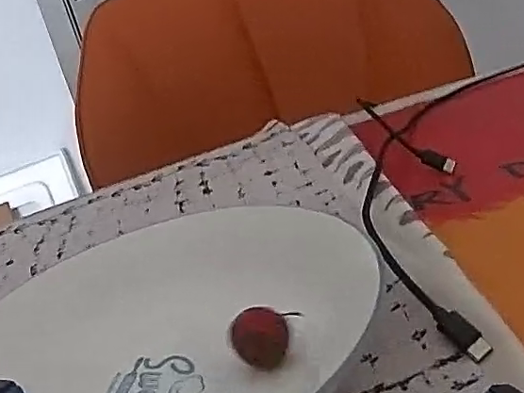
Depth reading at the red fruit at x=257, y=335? 28 cm
